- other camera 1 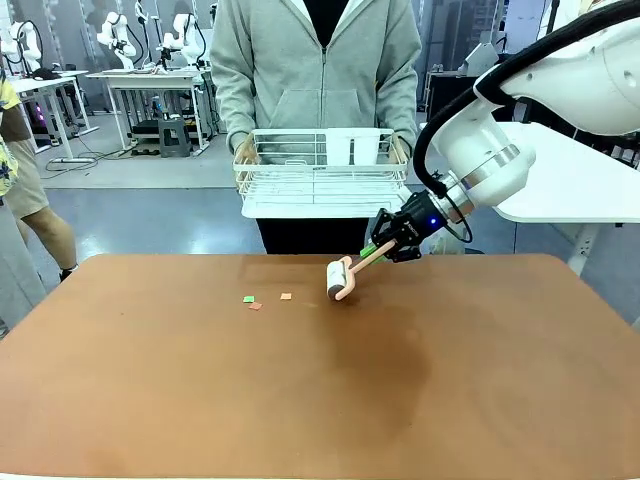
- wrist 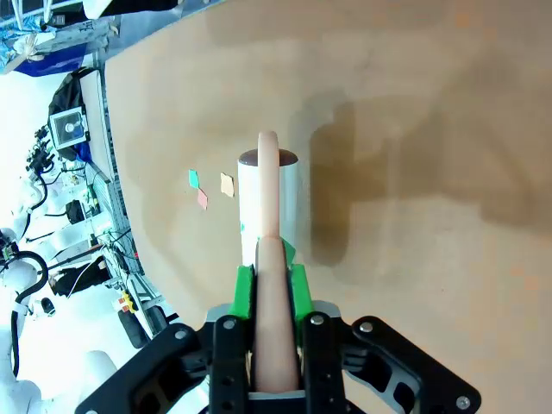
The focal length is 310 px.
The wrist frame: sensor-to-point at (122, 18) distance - 2.93 meters.
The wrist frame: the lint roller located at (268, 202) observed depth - 0.17 meters.
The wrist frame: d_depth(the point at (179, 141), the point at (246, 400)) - 0.30 meters.
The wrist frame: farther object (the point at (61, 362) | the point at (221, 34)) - The point at (61, 362).
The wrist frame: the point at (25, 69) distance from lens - 2.75 meters.
